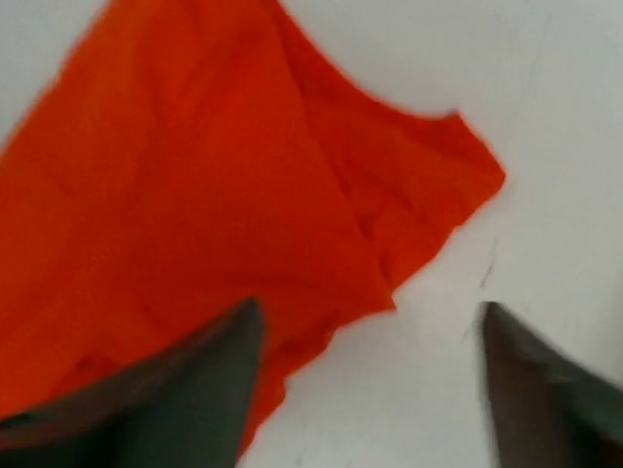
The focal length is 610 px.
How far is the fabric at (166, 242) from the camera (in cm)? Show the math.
Physical size ~ 21.2 cm
Edge pixels: (9, 140), (324, 346)
Apparent size = sqrt((324 - 9)**2 + (346 - 140)**2) = 376 px
Depth = focal length * physical size / apparent size = 610 * 21.2 / 376 = 34.4 cm
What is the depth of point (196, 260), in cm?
34.2
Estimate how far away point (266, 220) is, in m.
0.348
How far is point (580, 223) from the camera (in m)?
0.384
